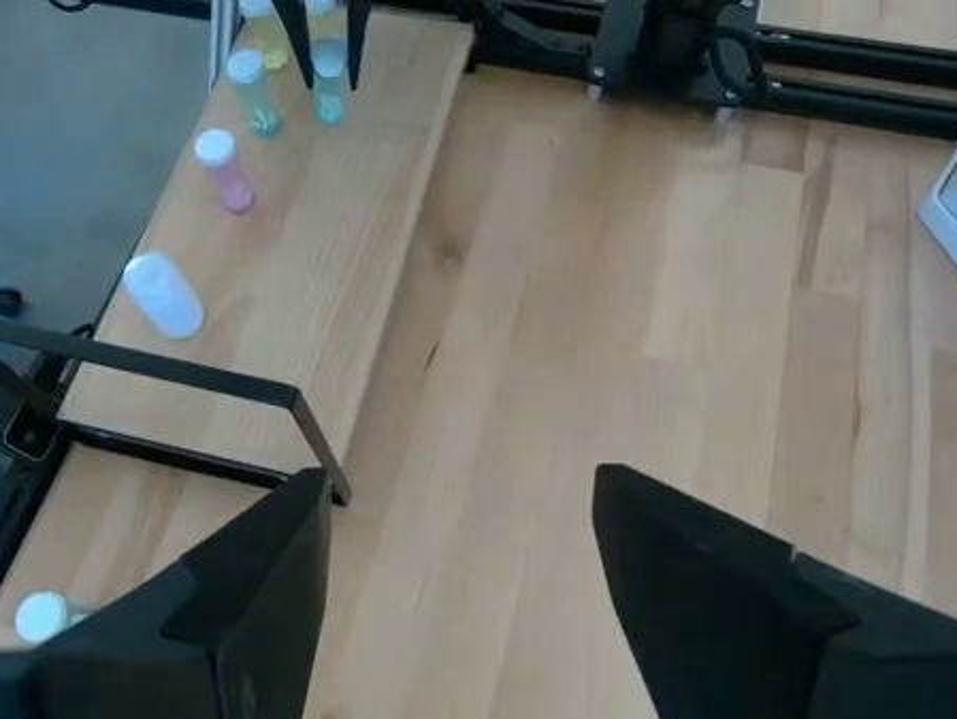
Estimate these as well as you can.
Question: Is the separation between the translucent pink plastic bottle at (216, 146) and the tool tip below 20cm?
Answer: no

